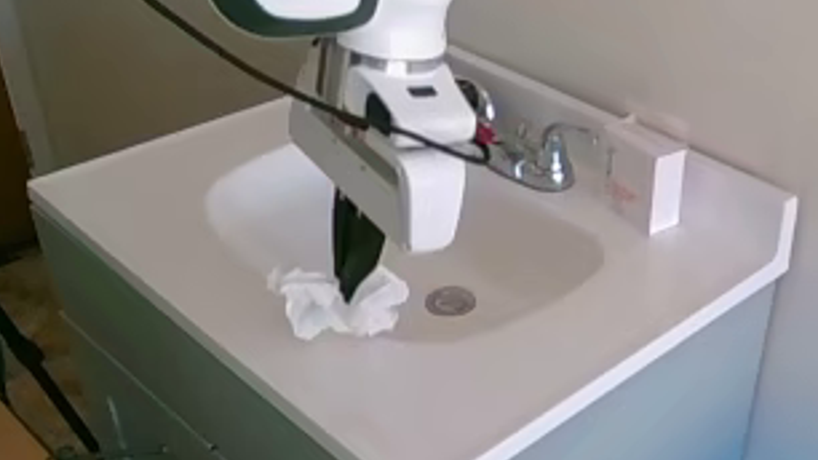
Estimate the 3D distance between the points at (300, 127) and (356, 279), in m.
0.13
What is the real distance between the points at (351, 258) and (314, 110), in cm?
11.9
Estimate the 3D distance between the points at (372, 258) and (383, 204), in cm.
8.8
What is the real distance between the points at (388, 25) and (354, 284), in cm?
22.4
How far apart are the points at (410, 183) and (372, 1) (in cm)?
12.0
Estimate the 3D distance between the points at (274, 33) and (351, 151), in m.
0.13
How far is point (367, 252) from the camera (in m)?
0.82
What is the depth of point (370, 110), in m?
0.72
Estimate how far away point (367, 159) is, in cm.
76.5
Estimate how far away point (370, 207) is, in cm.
77.0
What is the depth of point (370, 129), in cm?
73.2
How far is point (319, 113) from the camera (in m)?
0.81
